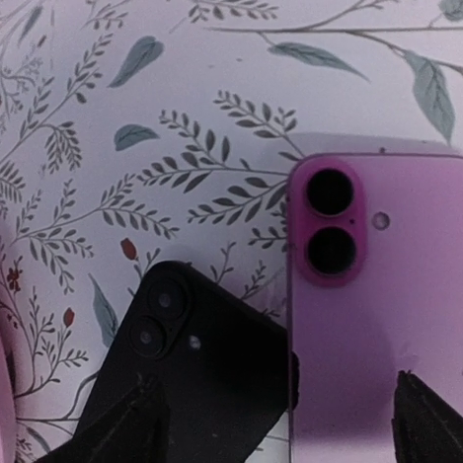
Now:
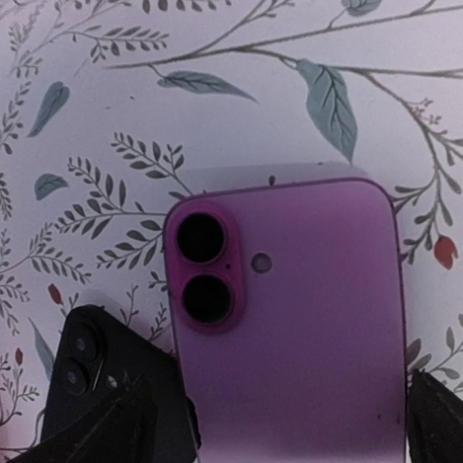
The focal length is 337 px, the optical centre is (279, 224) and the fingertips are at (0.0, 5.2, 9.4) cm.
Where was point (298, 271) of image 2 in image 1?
[412, 230]
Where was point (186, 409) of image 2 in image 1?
[288, 365]
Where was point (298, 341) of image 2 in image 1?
[406, 295]
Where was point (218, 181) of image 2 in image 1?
[331, 146]
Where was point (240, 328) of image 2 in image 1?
[357, 281]
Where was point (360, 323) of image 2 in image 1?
[458, 282]
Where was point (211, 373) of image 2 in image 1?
[320, 327]
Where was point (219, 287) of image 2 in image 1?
[344, 240]
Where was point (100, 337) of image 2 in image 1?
[188, 293]
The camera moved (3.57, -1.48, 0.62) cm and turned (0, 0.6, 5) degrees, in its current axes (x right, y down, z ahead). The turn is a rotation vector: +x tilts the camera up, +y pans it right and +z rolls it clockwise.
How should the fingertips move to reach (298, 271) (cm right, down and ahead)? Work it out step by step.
Match in image 1: (412, 230)
Lens distortion: small
Corrected for the turn = (412, 230) rotated by (0, -0.6, -5) degrees = (408, 219)
Shift in x = 408 - 298 = 110 px
Pixels from centre = 408 - 279 = 129 px
Depth = (focal length × move right - pixels from centre × move ahead) / shift = (337 × 3.57 - 129 × 0.62) / 110 = (1203.09 - 79.98) / 110 = 1123.11 / 110 = 10.2 cm
Right of the camera = (x - centre x) × depth / focal length = (298 - 279) × 10.2 / 337 = 0.6 cm
Down from the camera = (y - centre y) × depth / focal length = (271 - 224) × 10.2 / 337 = 1.4 cm
Offset = (right, down, depth) - fingertips = (0.6, 1.4, 10.2) - (0.0, 5.2, 9.4) = (0.6, -3.8, 0.8) cm
Between the fingers? no
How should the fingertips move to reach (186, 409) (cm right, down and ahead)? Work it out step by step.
Match in image 1: (288, 365)
Lens distortion: too large to triangulate
Depth ≈ 9.8 cm
Right of the camera ≈ -3.1 cm
Down from the camera ≈ 6.2 cm
Offset = (right, down, depth) - fingertips = (-3.1, 6.2, 9.8) - (0.0, 5.2, 9.4) = (-3.1, 1.0, 0.4) cm
Between the fingers? maybe
